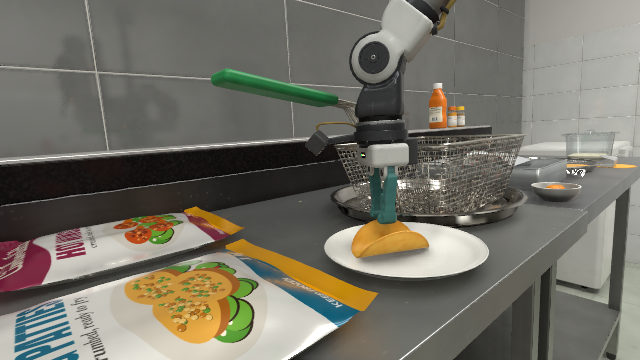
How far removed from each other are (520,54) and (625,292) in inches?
70.27

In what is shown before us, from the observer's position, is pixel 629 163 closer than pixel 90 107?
No

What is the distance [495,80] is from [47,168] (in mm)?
2553

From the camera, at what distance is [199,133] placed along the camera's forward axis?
1.017 m

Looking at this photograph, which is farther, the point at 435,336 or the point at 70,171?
the point at 70,171

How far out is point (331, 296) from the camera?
0.302m

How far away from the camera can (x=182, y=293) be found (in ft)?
0.949

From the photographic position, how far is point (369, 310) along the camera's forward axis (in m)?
0.308

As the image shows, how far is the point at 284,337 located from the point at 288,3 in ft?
3.972

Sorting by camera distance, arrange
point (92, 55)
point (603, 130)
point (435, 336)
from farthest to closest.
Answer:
point (603, 130) → point (92, 55) → point (435, 336)

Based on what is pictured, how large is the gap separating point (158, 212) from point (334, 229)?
38.5 cm

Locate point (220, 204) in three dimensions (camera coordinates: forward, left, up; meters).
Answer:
(0.779, 0.235, -0.058)

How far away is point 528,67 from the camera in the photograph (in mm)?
2614

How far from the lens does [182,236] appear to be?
1.641 ft

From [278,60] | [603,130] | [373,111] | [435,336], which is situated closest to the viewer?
[435,336]

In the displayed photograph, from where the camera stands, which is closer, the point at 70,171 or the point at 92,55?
the point at 70,171

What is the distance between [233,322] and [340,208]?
42.5 cm

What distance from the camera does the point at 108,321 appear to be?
251 millimetres

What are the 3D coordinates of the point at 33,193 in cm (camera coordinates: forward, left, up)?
(56.3, 49.0, -2.3)

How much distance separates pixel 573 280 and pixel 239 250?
7.530ft

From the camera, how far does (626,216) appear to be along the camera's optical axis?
1.295m

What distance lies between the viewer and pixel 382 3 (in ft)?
4.960

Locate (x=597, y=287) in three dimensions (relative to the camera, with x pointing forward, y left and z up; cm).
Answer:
(189.7, -159.9, -61.9)
